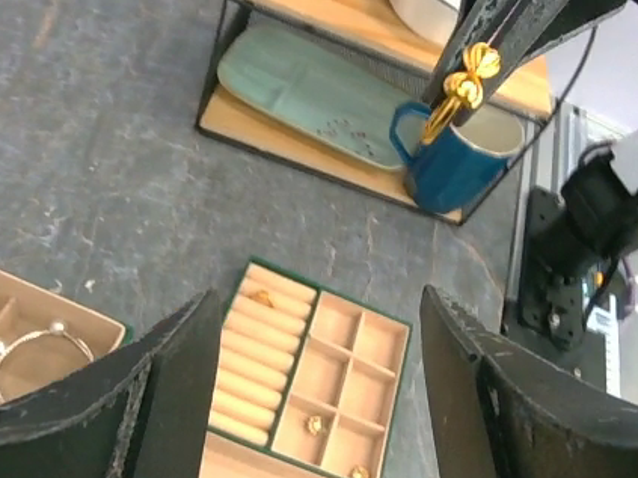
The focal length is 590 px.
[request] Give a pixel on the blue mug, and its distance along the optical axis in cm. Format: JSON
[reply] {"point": [453, 163], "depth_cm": 54.0}
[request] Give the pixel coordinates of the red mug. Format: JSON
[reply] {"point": null}
